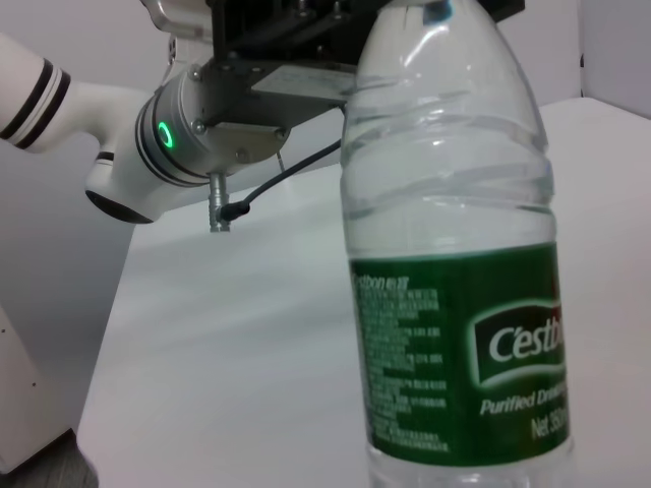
* **foreground pick, pixel (59,359) vs pixel (578,242):** Pixel (578,242)
* **pixel (39,108) ↔ pixel (183,302) distance:** 0.21m
* **pixel (23,210) z distance from camera:** 0.77m
